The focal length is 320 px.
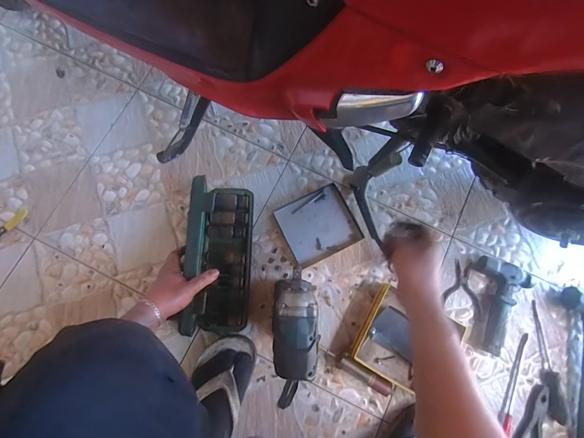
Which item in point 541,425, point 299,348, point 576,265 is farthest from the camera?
point 576,265

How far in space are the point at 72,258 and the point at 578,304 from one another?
1056mm

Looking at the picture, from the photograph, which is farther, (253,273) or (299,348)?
(253,273)

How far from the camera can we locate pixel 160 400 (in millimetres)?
245

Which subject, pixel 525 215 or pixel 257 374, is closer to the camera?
pixel 525 215

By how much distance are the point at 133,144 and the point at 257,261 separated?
395 mm

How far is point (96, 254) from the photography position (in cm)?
67.5

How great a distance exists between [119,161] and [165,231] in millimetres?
199

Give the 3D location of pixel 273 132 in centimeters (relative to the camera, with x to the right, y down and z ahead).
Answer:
(-4.2, -20.3, 74.6)

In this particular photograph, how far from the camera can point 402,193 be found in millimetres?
719

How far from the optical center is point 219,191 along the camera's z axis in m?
0.69

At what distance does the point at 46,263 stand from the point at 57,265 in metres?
0.02

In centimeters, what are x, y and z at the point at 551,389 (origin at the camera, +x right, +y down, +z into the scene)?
(52.3, 34.3, 63.9)

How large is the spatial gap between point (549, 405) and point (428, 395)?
0.51 metres

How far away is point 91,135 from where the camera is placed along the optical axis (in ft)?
2.40

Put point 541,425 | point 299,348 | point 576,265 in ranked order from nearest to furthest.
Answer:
point 299,348 < point 541,425 < point 576,265

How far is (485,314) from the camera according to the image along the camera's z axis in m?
0.66

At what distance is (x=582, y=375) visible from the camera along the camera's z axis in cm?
64.3

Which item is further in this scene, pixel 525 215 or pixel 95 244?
pixel 95 244

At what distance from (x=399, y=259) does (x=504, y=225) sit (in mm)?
444

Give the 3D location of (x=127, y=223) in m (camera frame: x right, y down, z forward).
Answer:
(-0.357, 0.011, 0.690)

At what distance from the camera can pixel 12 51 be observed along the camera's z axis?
77.0cm

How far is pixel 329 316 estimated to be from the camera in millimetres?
660
